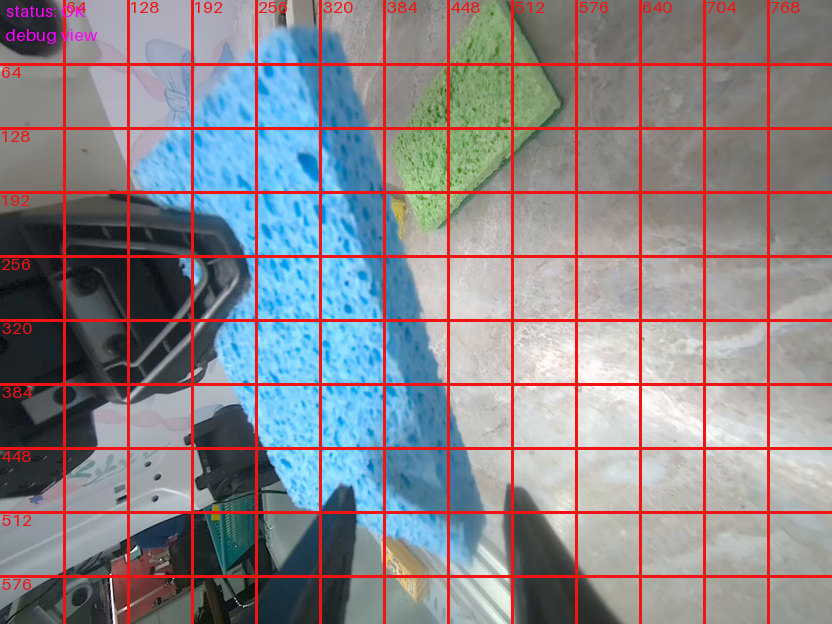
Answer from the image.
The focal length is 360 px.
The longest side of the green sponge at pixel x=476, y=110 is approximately 4.5in.
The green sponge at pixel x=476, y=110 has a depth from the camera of 8.3in.
